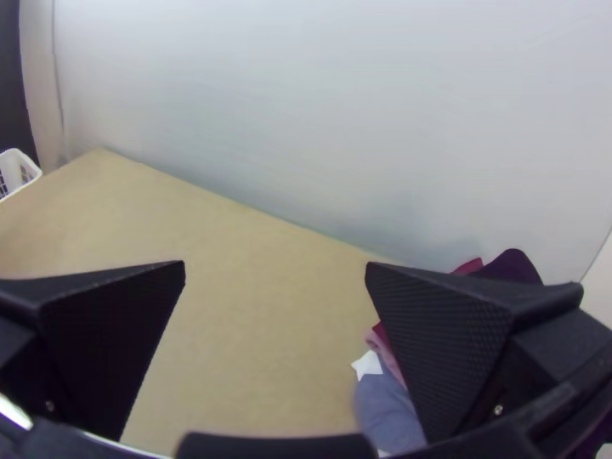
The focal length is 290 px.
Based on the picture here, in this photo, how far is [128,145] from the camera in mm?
745

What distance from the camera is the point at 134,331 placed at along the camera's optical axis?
6.8 centimetres

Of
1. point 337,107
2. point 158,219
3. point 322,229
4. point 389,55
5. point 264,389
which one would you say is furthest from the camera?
point 322,229

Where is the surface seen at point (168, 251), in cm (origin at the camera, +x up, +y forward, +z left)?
(-4.5, 50.1, 25.3)

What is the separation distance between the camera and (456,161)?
46.4cm

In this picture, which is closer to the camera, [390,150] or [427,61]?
[427,61]

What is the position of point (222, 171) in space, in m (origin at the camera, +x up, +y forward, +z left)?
(0.138, 0.668, 0.200)

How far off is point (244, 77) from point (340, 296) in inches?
17.88

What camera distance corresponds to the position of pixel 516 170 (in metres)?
0.414

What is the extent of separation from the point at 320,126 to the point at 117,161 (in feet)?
2.012

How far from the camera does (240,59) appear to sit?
0.497m

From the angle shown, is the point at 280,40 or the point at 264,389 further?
the point at 280,40

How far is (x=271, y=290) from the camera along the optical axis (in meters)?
0.479

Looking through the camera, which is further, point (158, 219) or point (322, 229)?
point (322, 229)

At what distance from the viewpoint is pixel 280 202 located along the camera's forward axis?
65.7 centimetres

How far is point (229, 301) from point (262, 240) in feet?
0.527

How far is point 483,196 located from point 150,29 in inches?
32.58

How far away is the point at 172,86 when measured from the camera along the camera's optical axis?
0.581m

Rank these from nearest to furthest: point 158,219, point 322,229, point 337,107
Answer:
point 337,107 < point 158,219 < point 322,229

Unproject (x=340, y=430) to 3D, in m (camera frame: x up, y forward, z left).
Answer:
(-0.259, 0.308, -0.050)

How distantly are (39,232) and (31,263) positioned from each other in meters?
0.101

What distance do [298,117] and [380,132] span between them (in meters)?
0.159

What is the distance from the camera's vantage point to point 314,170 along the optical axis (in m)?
0.584
